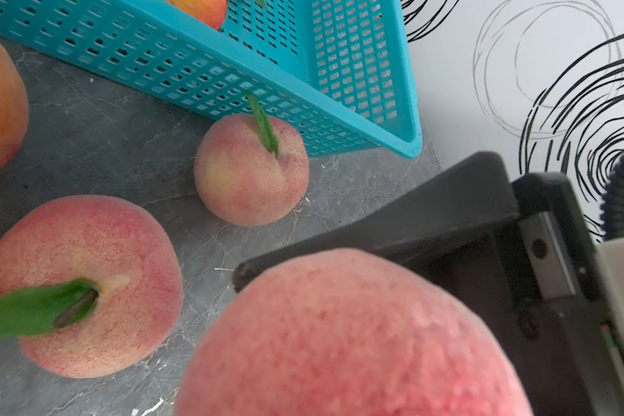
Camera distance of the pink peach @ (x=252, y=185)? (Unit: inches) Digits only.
9.8

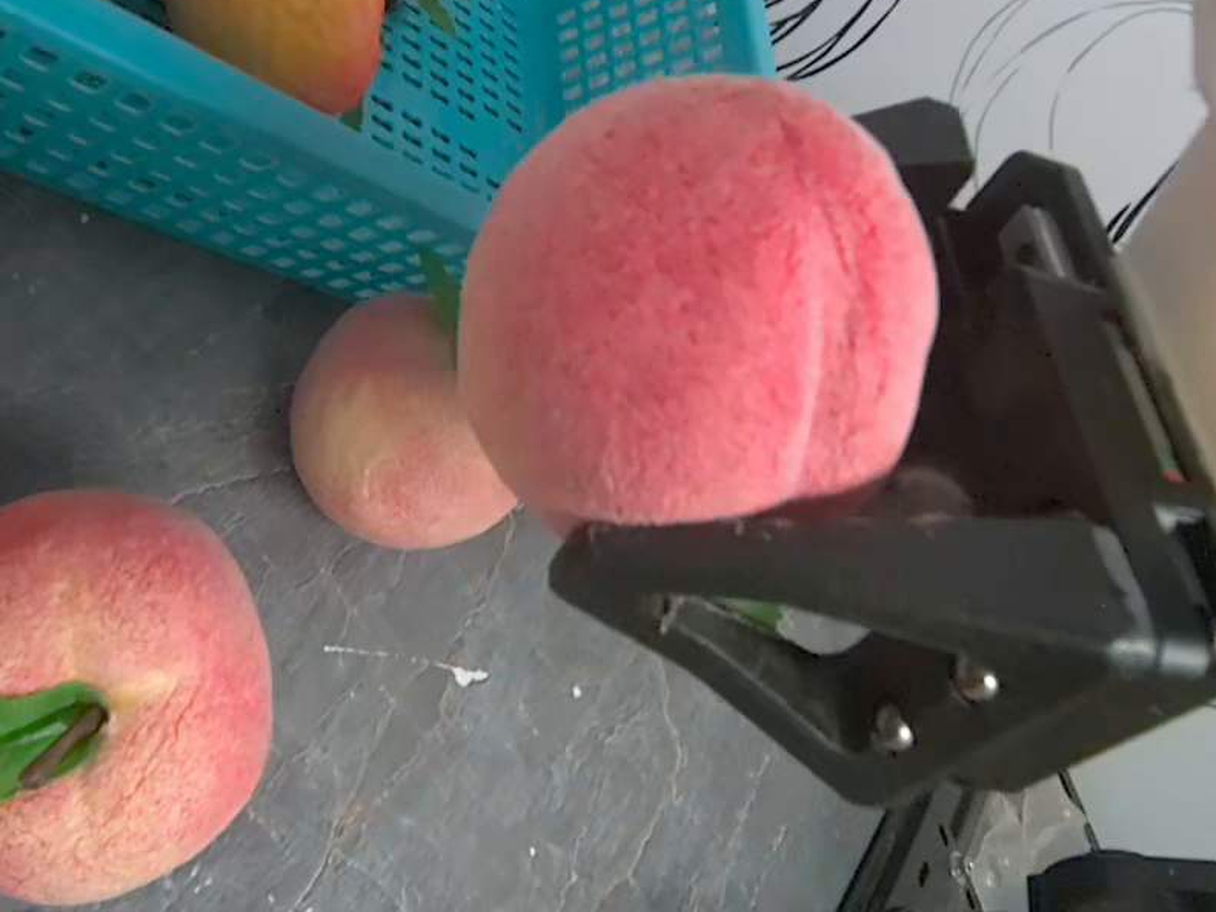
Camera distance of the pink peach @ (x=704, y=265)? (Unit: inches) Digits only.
5.3

